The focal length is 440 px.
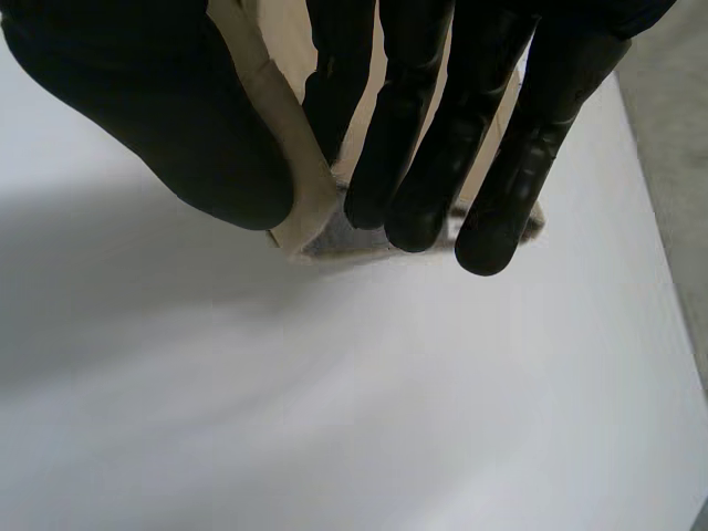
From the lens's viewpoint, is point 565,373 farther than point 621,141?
No

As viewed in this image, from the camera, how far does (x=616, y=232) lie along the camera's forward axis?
561mm

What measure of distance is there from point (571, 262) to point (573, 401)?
141 mm

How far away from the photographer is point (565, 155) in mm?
515

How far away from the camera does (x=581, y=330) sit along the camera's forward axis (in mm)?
451

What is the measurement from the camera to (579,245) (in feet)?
1.570

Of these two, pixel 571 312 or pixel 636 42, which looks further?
pixel 636 42

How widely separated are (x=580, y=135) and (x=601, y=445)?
36.8 centimetres

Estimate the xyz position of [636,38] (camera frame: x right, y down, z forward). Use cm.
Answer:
(41.6, -32.5, 62.7)

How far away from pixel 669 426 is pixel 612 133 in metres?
0.399

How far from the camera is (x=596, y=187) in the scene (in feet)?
1.803

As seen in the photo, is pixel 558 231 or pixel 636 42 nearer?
pixel 558 231

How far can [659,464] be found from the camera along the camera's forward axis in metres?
0.503

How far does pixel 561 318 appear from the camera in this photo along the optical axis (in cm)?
43.0

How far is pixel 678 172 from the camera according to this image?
61.8 centimetres

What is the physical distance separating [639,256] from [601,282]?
5.86 inches

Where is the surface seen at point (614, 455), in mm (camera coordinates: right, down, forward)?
(271, 198, 443)

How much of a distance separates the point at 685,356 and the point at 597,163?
1.029 ft

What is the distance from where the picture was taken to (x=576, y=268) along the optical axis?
0.465 m

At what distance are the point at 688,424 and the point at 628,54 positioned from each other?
53.1 cm

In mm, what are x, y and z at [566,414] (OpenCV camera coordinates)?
(203, 143, 405)
